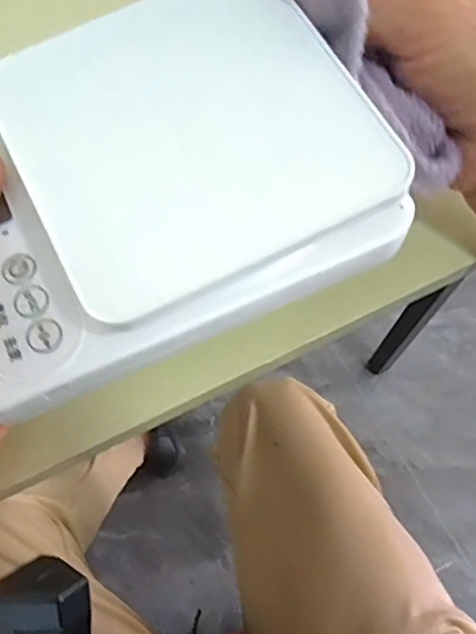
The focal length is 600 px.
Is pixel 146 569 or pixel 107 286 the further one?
pixel 146 569

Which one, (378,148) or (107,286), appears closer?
(107,286)

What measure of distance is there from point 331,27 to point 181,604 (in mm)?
857

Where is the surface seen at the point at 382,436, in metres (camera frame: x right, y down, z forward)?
(0.244, 0.204, 1.018)

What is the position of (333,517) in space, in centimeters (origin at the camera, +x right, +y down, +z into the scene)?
(8.0, 16.8, 49.3)

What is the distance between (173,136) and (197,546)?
823 millimetres

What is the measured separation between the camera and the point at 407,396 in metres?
1.048

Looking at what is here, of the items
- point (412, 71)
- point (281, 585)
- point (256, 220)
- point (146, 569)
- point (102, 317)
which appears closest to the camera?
point (102, 317)

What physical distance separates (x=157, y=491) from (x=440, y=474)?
46.8cm

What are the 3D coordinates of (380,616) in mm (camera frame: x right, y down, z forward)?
(105, 220, 426)

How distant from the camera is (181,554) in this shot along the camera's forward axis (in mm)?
921

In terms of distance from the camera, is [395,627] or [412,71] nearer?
[412,71]

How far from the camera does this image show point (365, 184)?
21.7cm

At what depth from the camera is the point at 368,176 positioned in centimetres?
21.9

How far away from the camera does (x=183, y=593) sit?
35.17 inches

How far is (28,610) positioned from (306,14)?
0.782 ft

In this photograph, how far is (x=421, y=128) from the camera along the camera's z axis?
9.50 inches

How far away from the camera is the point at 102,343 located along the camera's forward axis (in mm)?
205

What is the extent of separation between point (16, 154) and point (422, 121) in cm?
15.4

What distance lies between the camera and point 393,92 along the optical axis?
243mm

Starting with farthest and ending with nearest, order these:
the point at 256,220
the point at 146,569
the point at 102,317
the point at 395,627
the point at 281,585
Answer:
1. the point at 146,569
2. the point at 281,585
3. the point at 395,627
4. the point at 256,220
5. the point at 102,317

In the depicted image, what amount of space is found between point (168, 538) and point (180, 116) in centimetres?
82.6

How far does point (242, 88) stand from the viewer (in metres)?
0.241
